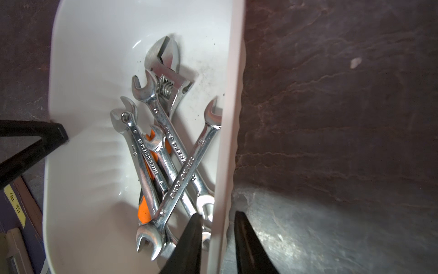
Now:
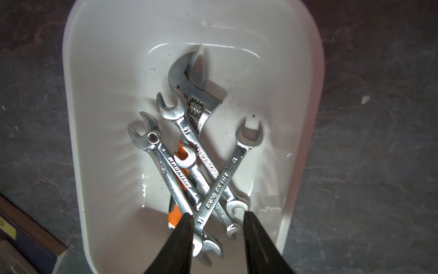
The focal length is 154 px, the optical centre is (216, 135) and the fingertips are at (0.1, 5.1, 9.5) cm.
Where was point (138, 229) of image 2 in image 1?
[109, 224]
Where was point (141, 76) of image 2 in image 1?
[128, 68]
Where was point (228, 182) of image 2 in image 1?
[194, 168]
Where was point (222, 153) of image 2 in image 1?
[194, 138]
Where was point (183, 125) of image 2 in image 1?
[153, 105]
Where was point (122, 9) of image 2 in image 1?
out of view
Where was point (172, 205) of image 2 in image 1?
[141, 196]
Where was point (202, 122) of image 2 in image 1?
[174, 104]
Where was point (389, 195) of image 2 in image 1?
[424, 198]
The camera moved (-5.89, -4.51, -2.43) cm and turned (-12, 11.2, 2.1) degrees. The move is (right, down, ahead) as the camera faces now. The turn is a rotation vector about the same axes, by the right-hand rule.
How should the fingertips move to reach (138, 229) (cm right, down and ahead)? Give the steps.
Same point in image 1: (109, 224)
Lens distortion: small
Without the rotation = (109, 224) rotated by (12, -11.2, -2.1) degrees = (75, 200)
Shift in x = 75 − 138 = -63 px
Pixels from centre = 75 − 216 = -141 px
Depth = (focal length × move right − pixels from centre × move ahead) ÷ shift = (154 × (-5.89) − (-141) × (-2.43)) ÷ (-63) = (-907.06 − 342.63) ÷ (-63) = -1249.69 ÷ (-63) = 19.8 cm
Right of the camera ≈ -10.1 cm
Down from the camera ≈ 11.3 cm
From the fingertips = (right, down, depth) − fingertips = (-10.1, 11.3, 19.8) − (0.1, 5.1, 9.5) = (-10.2, 6.2, 10.3) cm
Between the fingers? no
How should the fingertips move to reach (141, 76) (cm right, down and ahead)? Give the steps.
Same point in image 1: (128, 68)
Lens distortion: small
Without the rotation = (128, 68) rotated by (12, -11.2, -2.1) degrees = (61, 14)
Shift in x = 61 − 141 = -80 px
Pixels from centre = 61 − 216 = -155 px
Depth = (focal length × move right − pixels from centre × move ahead) ÷ shift = (154 × (-5.89) − (-155) × (-2.43)) ÷ (-80) = (-907.06 − 376.65) ÷ (-80) = -1283.71 ÷ (-80) = 16.0 cm
Right of the camera ≈ -7.7 cm
Down from the camera ≈ -5.7 cm
From the fingertips = (right, down, depth) − fingertips = (-7.7, -5.7, 16.0) − (0.1, 5.1, 9.5) = (-7.8, -10.8, 6.5) cm
Between the fingers? no
